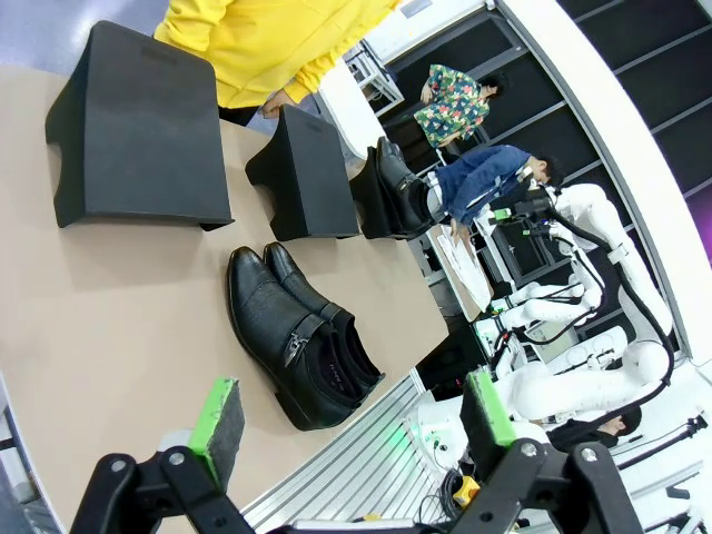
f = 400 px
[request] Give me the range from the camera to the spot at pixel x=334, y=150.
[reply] 80.7 cm
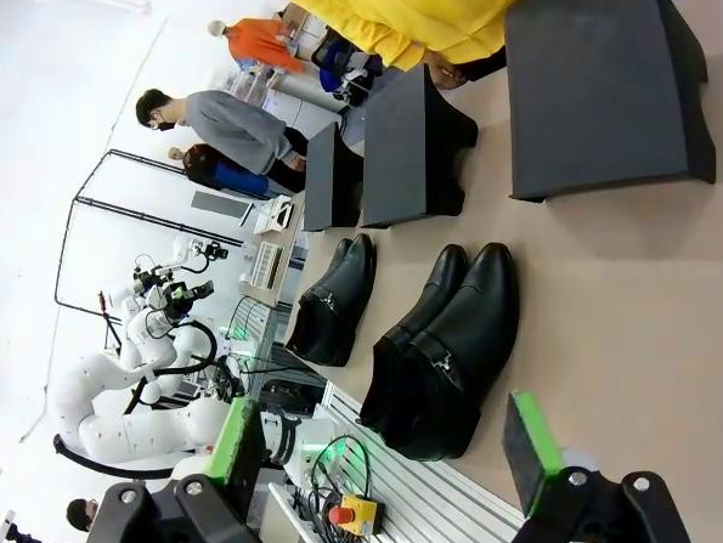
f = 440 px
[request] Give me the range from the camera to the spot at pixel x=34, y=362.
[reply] 385.1 cm
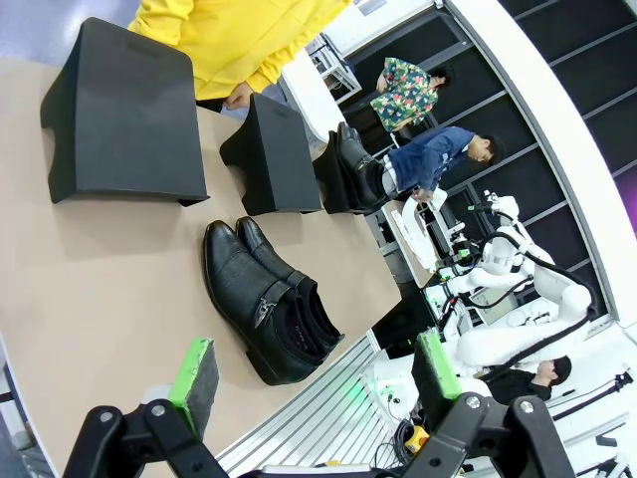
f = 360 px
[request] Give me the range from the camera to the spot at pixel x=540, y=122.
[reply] 398.7 cm
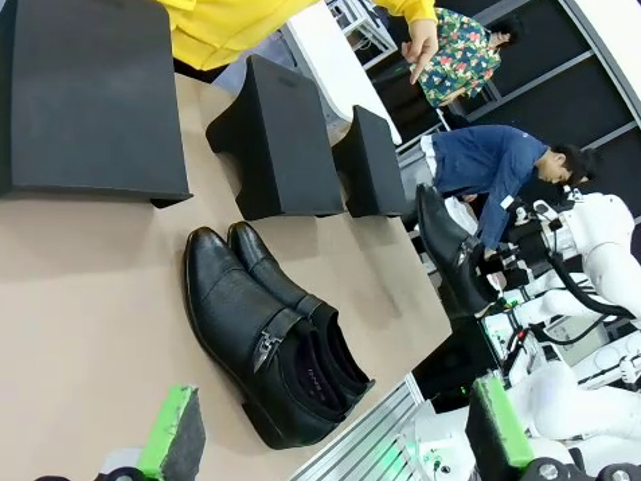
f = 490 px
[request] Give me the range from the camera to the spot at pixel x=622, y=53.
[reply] 399.3 cm
